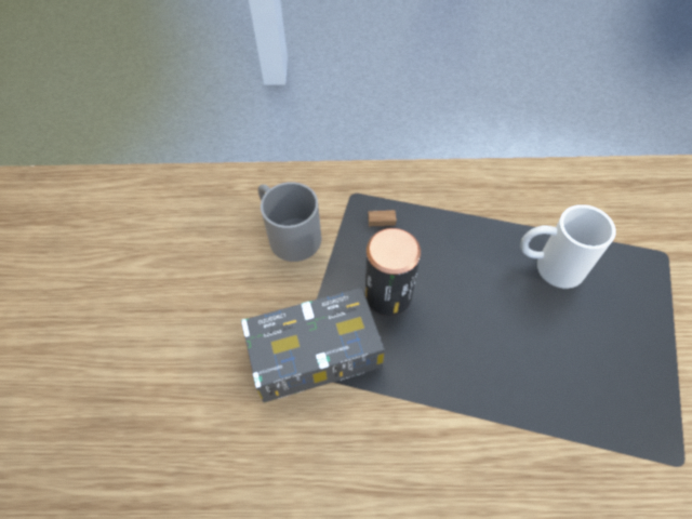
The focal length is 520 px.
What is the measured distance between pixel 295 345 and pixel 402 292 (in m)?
0.151

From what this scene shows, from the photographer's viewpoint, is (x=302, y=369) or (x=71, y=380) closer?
(x=302, y=369)

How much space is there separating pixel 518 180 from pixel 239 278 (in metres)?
0.470

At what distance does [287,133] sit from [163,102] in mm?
495

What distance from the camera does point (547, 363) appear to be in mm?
684

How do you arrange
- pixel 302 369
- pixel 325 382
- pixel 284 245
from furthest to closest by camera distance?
pixel 284 245
pixel 325 382
pixel 302 369

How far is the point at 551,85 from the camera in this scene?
1948 mm

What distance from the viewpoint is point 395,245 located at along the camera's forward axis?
0.639m

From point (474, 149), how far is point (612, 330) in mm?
1177

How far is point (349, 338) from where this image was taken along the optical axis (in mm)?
640

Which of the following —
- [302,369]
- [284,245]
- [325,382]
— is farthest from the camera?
[284,245]

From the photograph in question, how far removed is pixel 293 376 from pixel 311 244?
0.211 metres

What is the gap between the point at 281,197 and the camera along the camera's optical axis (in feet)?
2.495

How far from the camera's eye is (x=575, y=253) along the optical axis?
2.208 ft

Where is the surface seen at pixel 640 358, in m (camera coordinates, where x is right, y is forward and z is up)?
(0.385, 0.686, -0.129)

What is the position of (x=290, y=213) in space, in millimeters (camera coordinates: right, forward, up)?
(-85, 798, 70)

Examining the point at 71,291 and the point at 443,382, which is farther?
the point at 71,291

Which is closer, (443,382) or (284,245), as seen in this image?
(443,382)

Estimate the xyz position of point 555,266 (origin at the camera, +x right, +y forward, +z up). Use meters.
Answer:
(0.286, 0.716, -0.010)

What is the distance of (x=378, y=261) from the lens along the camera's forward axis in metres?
0.628

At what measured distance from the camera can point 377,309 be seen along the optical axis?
713 millimetres

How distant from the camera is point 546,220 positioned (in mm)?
806

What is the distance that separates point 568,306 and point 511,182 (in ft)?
0.749
